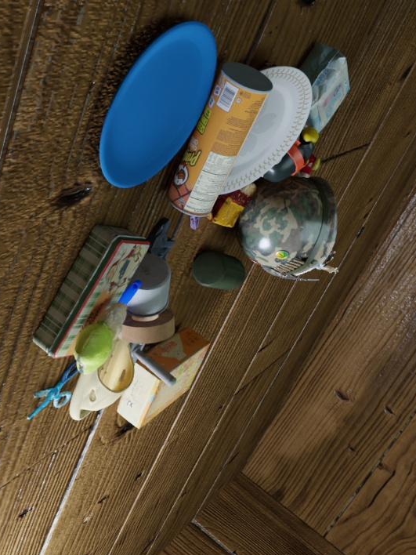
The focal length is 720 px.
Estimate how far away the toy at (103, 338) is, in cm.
104.7
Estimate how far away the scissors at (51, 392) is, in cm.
120.3
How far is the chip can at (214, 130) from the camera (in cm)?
103.4
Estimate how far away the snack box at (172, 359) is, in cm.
149.7
